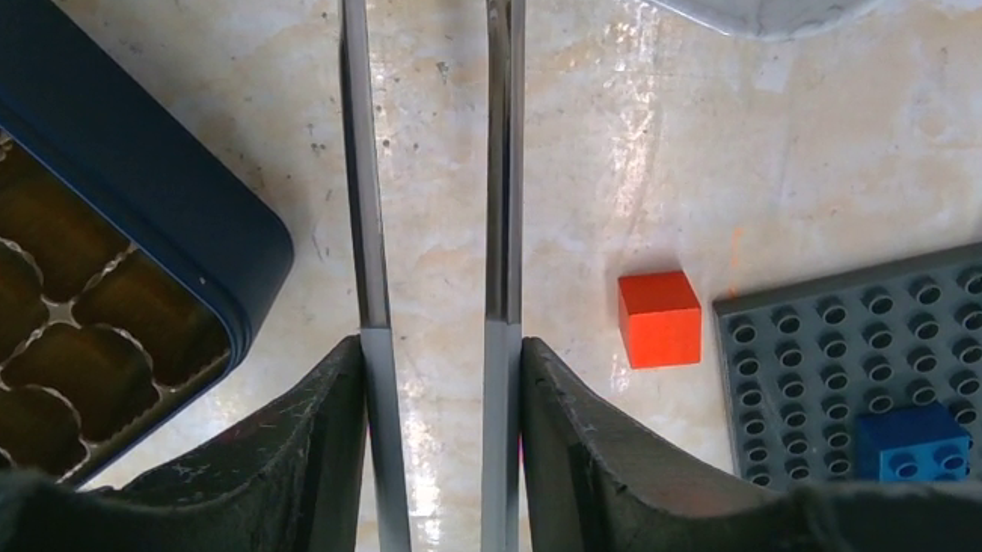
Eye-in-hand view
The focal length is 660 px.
How far to the side of the end effector does the brown compartment insert seen at (21, 205) lie (metres)? Reply in plain English.
Answer:
Looks like 0.138 m to the left.
What's the depth to the brown compartment insert seen at (21, 205) (metres)? Reply in plain English.
Answer:
Its depth is about 0.208 m.
